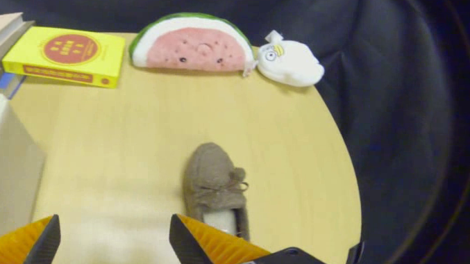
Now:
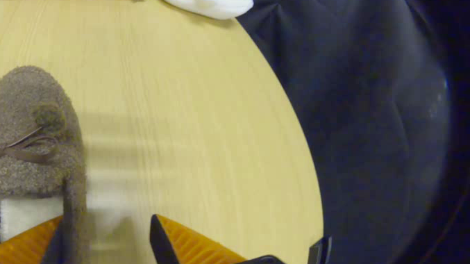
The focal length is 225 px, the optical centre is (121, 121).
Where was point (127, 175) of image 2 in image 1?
[260, 200]
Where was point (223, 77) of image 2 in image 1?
[304, 136]
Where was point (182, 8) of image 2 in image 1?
[275, 81]
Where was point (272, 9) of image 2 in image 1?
[337, 56]
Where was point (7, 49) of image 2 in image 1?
[180, 123]
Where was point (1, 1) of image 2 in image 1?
[149, 74]
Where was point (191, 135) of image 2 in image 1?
[288, 177]
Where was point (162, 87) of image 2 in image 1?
[272, 148]
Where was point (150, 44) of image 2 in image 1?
[262, 117]
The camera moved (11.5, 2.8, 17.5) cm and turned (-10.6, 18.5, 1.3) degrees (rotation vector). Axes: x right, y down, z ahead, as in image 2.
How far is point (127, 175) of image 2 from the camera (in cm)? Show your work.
Same point in image 1: (260, 200)
Lens distortion: too large to triangulate
Depth ≈ 19.1 cm
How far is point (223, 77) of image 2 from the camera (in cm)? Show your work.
Same point in image 1: (304, 136)
Lens distortion: too large to triangulate
Depth ≈ 31.3 cm
